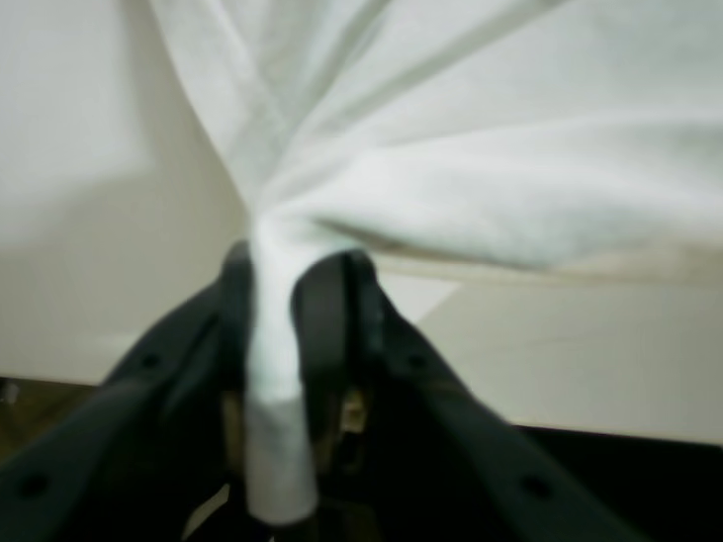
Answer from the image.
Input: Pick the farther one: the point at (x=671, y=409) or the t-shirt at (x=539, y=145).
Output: Given the point at (x=671, y=409) and the t-shirt at (x=539, y=145), the farther one from the lens is the point at (x=671, y=409).
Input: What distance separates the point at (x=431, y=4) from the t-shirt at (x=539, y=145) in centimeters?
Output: A string stretched from the point at (x=431, y=4) to the t-shirt at (x=539, y=145) would measure 4.6 cm.
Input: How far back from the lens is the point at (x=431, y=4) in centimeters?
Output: The point at (x=431, y=4) sits 14.7 cm from the camera.
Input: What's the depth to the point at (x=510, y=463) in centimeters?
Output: The photo places the point at (x=510, y=463) at a depth of 6.7 cm.
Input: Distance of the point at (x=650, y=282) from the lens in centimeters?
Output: The distance from the camera to the point at (x=650, y=282) is 16.3 cm.
